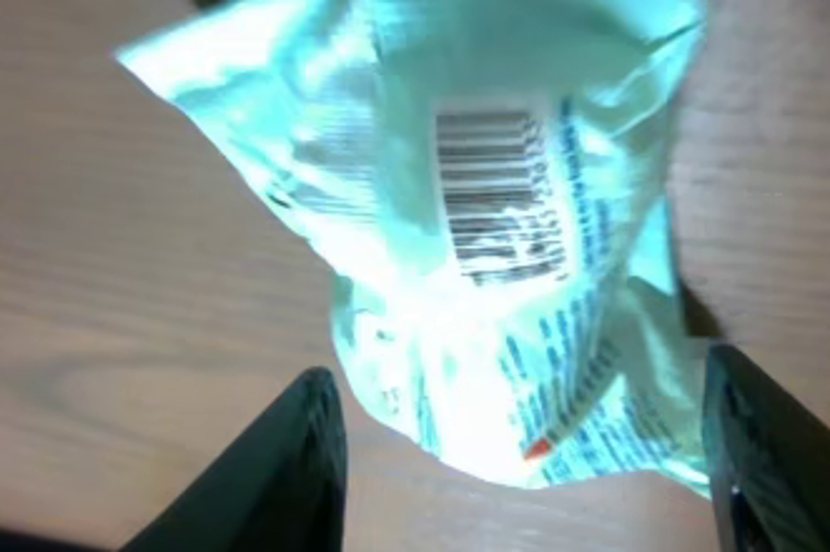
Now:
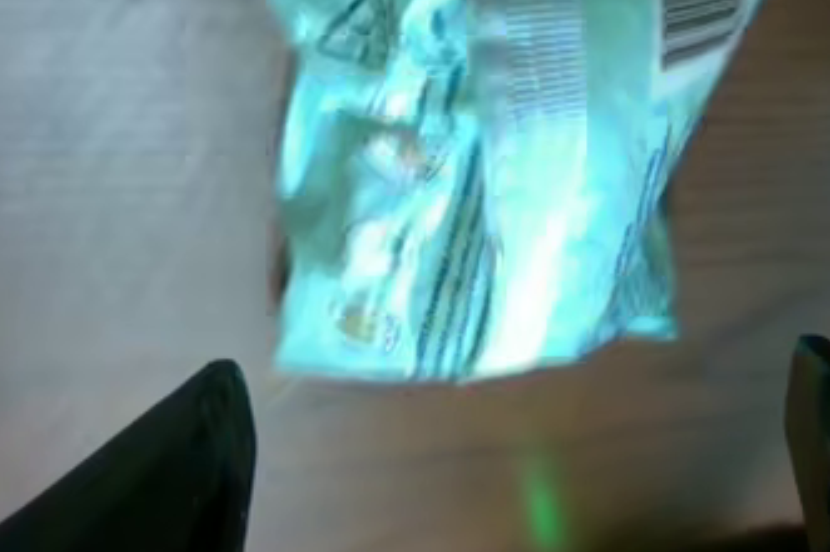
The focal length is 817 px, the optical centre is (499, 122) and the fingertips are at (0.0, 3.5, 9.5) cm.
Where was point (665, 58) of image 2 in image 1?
[472, 277]
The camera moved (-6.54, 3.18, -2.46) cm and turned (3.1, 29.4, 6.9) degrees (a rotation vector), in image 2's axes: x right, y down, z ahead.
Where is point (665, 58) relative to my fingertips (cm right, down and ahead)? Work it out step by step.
In image 1: (472, 277)
Lens distortion: small
Corrected for the turn = (472, 277) rotated by (-3.1, -29.4, -6.9) degrees = (27, 385)
Shift in x = 27 − 665 = -638 px
Pixels from centre = 27 − 499 = -472 px
Depth = (focal length × move right − pixels from centre × move ahead) / shift = (817 × (-6.54) − (-472) × (-2.46)) / (-638) = (-5343.18 − 1161.12) / (-638) = -6504.3 / (-638) = 10.2 cm
Right of the camera = (x − centre x) × depth / focal length = (665 − 499) × 10.2 / 817 = 2.1 cm
Down from the camera = (y − centre y) × depth / focal length = (58 − 122) × 10.2 / 817 = -0.8 cm
Offset = (right, down, depth) − fingertips = (2.1, -0.8, 10.2) − (0.0, 3.5, 9.5) = (2.1, -4.3, 0.7) cm
Is that point where the fingertips would close? no
